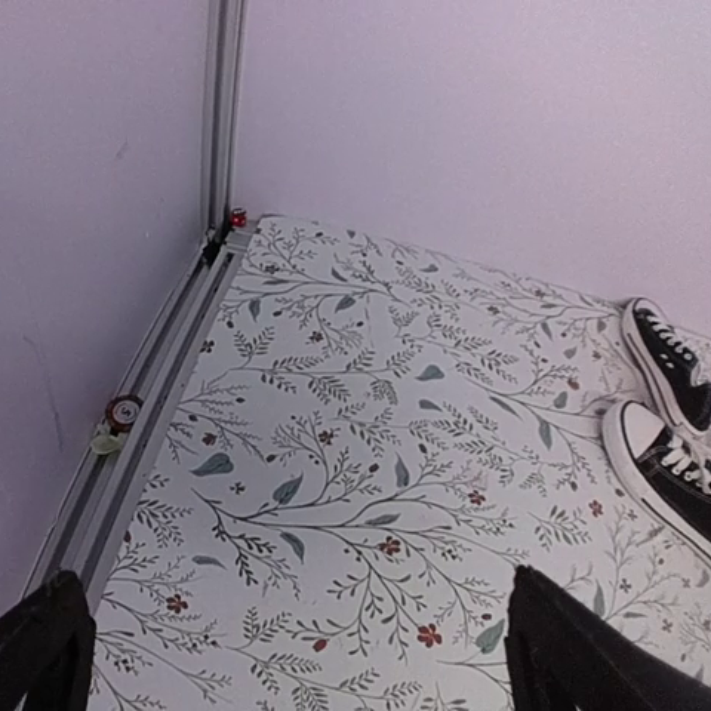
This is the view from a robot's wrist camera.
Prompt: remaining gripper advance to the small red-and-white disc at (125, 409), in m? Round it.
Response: Something like 0.31 m.

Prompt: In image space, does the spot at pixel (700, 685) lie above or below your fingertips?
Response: The spot at pixel (700, 685) appears below the fingertips in the picture.

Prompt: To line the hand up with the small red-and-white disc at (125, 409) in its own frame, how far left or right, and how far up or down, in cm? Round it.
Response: You'd move 16 cm to the left and 15 cm down.

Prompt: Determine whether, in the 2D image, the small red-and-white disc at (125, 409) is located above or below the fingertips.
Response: In the 2D image, the small red-and-white disc at (125, 409) is above the fingertips.

